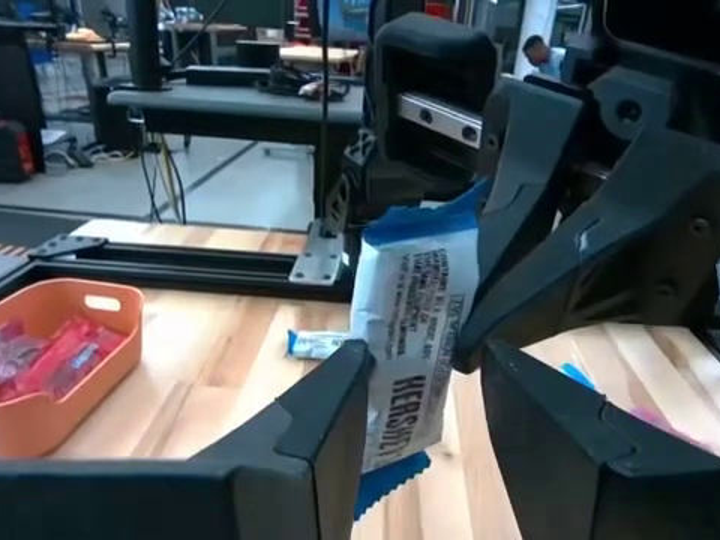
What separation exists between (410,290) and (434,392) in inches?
1.15

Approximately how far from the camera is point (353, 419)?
0.267 ft

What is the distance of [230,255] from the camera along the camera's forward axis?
23.20 inches

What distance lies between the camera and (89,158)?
12.978ft

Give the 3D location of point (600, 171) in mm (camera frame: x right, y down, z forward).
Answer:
(73, -30, 144)

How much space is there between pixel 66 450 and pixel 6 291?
256 mm

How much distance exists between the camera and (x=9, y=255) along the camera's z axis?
8.327 ft

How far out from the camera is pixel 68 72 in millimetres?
4514

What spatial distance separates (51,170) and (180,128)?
3610 millimetres

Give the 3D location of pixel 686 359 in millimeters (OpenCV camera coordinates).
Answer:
(328, 90, 469)

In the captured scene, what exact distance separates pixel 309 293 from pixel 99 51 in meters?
4.878

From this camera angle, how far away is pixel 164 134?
970 mm

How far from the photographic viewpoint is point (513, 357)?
0.093 metres

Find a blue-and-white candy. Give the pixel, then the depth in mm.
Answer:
(408,330), 104 mm

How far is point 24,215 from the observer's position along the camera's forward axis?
119.07 inches

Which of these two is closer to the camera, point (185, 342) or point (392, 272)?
point (392, 272)

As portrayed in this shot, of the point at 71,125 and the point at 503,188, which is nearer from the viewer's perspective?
the point at 503,188

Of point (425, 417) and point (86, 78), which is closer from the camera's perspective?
point (425, 417)
